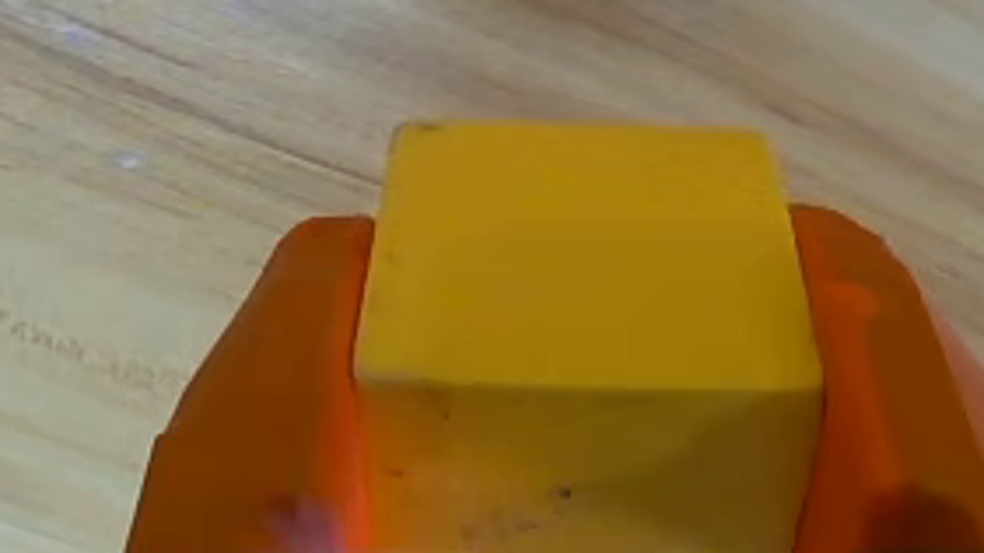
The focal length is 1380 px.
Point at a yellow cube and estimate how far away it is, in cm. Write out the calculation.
Location: (590, 355)
Endpoints: (355, 360), (817, 360)
Span in pixels = 817 - 355 = 462 px
Actual span ≈ 4.1 cm
Distance from the camera = focal length · actual span / span in pixels = 1380 · 4.1 / 462 = 12.2 cm
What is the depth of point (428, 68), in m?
0.214
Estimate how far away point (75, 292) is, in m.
0.230
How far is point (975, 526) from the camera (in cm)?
9.7
